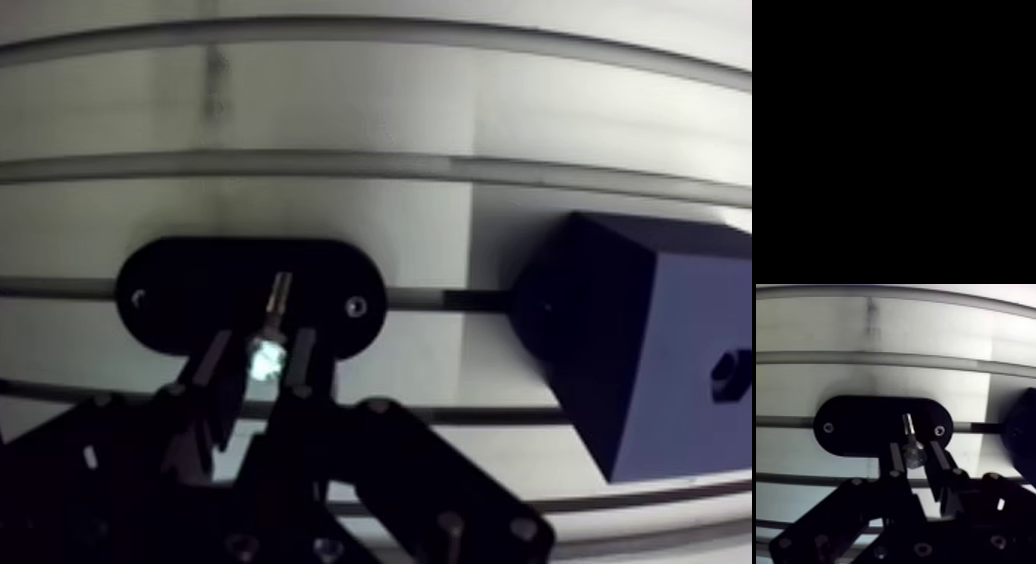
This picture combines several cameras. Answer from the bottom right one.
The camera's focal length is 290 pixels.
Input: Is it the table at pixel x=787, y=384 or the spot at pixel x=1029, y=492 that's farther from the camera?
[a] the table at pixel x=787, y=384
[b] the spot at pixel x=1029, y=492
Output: a
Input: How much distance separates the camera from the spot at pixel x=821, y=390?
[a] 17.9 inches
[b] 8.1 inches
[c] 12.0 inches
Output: b
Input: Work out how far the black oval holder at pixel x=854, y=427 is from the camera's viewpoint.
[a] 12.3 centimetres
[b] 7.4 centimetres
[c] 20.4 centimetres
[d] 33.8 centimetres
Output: c
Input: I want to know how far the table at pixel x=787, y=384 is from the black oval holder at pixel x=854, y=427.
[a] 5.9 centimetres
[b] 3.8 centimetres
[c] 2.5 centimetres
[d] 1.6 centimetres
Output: a
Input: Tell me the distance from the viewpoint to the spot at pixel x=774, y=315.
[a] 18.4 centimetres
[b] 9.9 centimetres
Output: a
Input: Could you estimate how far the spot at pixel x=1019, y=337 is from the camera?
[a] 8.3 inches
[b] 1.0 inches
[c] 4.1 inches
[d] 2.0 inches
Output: a
